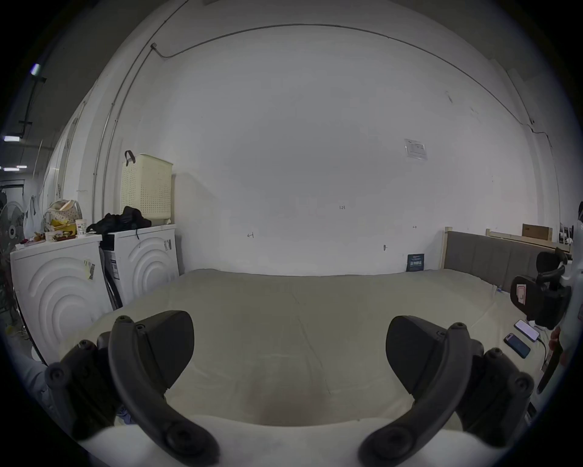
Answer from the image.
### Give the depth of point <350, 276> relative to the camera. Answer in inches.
Approximately 44.0 inches

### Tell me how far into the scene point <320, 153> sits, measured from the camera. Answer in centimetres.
Approximately 113.8 centimetres

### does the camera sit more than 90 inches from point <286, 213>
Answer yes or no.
No

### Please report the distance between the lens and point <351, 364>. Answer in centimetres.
Approximately 36.6 centimetres

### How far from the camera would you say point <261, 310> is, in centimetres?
Approximately 68.5 centimetres

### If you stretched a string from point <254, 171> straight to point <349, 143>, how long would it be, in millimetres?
Approximately 735 millimetres

